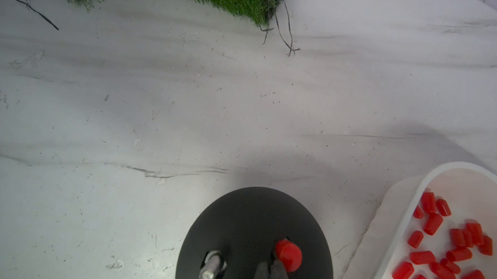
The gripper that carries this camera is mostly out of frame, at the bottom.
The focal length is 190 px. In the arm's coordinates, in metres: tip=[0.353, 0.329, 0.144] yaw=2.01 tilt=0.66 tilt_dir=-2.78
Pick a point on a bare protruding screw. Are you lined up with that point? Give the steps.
Bare protruding screw: pixel (211, 267)
Spot straight below the gripper: (263, 234)
Gap right in the picture ≈ -0.029 m
Gap up in the picture ≈ 0.002 m
Picture right, in the arm's axes = (cos(yaw), sin(yaw)) = (cos(2.01), sin(2.01)) = (-0.425, 0.905)
Picture up, in the arm's axes = (-sin(yaw), cos(yaw)) = (-0.905, -0.425)
Move = gap right * picture right + gap up * picture up = -0.029 * (-0.425, 0.905) + 0.002 * (-0.905, -0.425) = (0.011, -0.027) m
Target = tip + move = (0.353, 0.329) + (0.011, -0.027) = (0.364, 0.302) m
Distance to move = sqrt(0.011^2 + (-0.027)^2) = 0.029 m
Lined up (within 0.02 m)? 0.029 >= 0.02, so no
